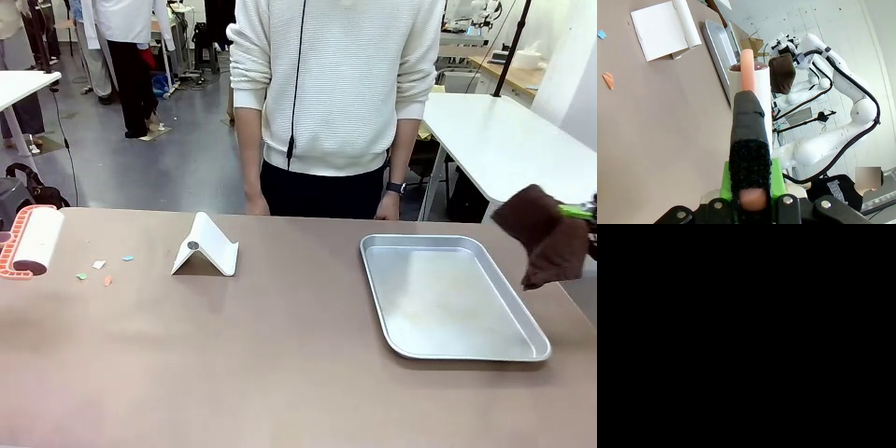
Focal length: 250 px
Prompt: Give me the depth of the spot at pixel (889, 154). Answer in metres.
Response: 3.81

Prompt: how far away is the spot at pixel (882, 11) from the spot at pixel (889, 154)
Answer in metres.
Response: 2.42

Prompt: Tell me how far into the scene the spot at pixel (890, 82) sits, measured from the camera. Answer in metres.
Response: 3.40

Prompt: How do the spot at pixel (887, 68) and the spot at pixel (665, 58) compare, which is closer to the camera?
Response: spot at pixel (665, 58)

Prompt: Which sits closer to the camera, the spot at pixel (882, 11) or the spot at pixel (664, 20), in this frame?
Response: spot at pixel (664, 20)

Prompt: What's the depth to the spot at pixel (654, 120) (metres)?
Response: 0.40

